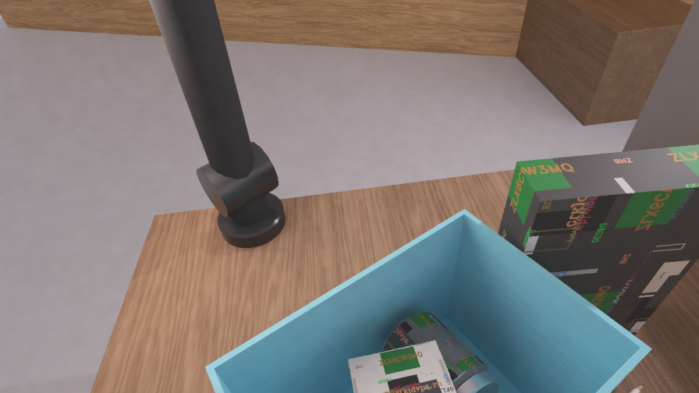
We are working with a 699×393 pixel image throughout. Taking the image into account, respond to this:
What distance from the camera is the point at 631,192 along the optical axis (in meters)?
0.351

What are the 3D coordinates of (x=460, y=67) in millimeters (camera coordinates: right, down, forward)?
(705, -818, 2526)

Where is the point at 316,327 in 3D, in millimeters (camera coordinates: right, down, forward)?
(-32, 128, 389)

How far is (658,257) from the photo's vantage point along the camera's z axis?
417mm

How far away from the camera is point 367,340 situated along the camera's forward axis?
47.2cm

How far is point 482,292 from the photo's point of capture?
47.4 cm

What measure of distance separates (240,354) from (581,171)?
0.352 meters

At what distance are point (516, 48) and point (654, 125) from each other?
202.8cm

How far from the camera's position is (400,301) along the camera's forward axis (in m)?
0.464

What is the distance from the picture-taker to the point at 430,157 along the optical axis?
1.881 metres

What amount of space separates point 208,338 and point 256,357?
0.275 meters

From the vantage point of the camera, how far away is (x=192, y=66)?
0.492m

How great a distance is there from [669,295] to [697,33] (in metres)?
0.415

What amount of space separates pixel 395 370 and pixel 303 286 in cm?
29.3

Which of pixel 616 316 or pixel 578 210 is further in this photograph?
pixel 616 316

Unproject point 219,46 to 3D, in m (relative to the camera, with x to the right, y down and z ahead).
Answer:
(-0.162, -0.187, 0.497)

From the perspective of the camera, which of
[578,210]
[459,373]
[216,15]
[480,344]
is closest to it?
[578,210]

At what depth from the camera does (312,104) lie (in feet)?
7.662

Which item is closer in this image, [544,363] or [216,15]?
[544,363]

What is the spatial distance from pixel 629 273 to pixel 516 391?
0.655ft

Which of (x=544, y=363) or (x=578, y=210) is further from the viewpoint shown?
(x=544, y=363)

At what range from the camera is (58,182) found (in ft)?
6.451

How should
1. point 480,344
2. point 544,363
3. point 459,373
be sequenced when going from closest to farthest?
point 459,373, point 544,363, point 480,344
